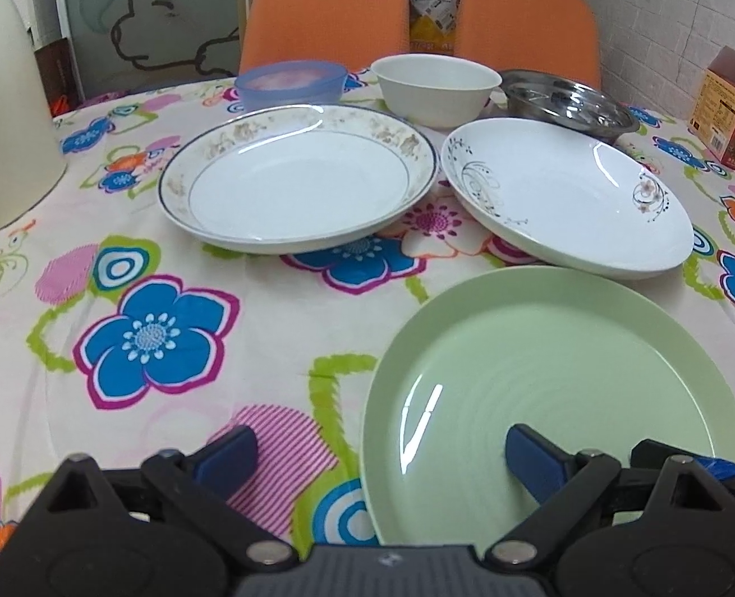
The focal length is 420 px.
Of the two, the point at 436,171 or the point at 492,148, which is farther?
the point at 492,148

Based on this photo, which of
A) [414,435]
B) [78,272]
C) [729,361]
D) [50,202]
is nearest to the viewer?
[414,435]

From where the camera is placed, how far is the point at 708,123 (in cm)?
43.2

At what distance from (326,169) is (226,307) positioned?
13.7 cm

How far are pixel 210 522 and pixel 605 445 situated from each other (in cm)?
16.8

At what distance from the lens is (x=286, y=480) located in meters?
0.152

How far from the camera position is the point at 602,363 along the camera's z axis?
0.626ft

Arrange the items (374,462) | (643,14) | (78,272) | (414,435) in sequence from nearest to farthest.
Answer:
(374,462), (414,435), (78,272), (643,14)

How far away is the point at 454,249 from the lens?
0.812ft

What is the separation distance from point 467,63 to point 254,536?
446mm

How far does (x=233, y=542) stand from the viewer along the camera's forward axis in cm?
6.0

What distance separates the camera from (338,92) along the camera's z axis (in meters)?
0.347

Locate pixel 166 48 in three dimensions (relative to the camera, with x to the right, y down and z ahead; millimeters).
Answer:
(-777, -961, 1251)

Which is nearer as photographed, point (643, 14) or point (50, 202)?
point (50, 202)

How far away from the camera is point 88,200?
0.295 meters

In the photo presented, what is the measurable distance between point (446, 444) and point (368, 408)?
3.8 centimetres

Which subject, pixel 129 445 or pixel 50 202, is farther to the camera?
pixel 50 202

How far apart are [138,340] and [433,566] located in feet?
0.646

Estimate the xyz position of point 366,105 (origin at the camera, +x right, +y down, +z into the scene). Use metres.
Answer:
(-0.004, -0.199, 0.398)

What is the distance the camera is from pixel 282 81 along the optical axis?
0.385m

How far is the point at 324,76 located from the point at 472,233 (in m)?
0.244

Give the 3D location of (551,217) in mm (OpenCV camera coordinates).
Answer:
(128, -58, 269)

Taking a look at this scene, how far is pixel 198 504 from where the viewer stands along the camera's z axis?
71 millimetres
